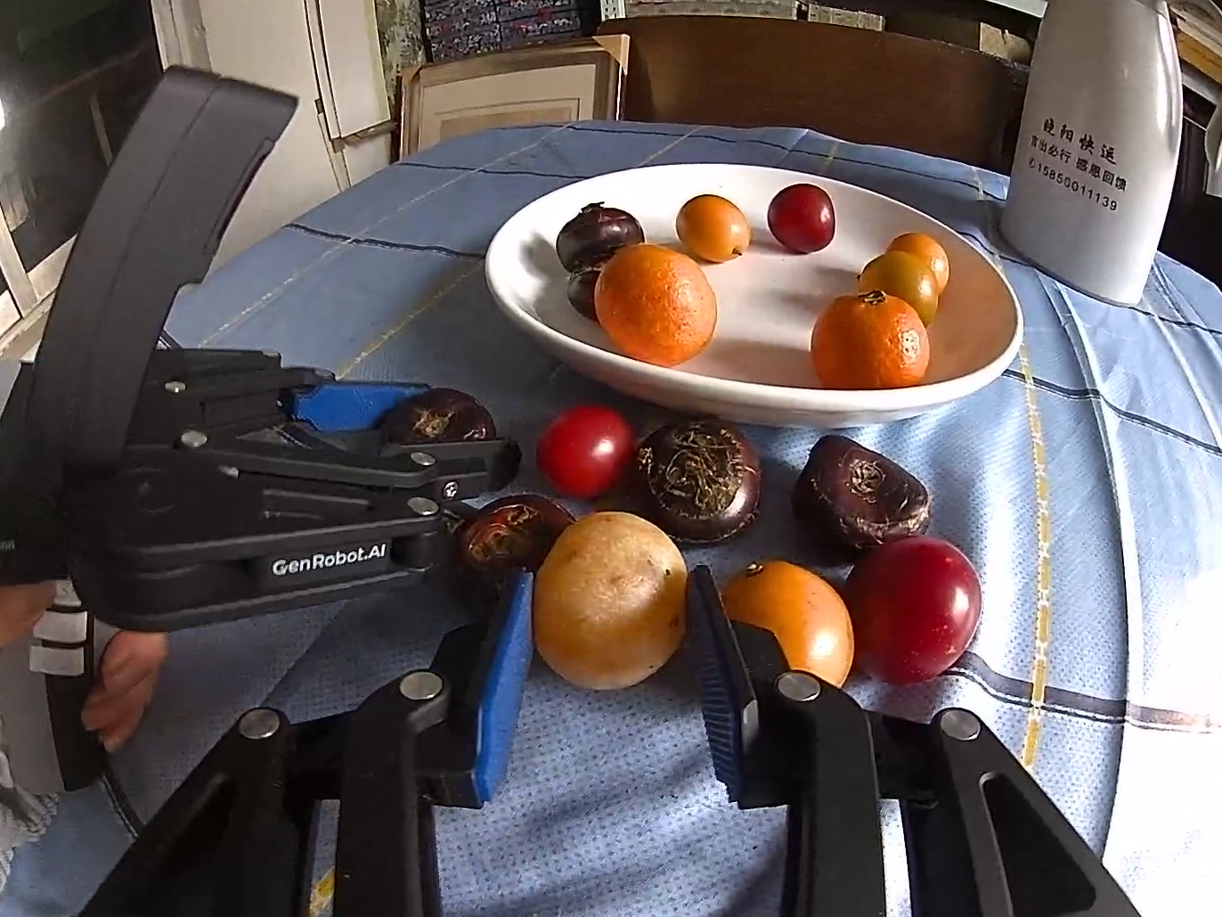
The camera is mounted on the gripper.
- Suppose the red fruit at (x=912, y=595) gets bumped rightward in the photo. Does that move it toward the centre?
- no
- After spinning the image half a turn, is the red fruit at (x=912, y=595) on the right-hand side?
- no
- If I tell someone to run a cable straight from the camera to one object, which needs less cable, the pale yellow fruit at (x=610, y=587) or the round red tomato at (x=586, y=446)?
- the pale yellow fruit
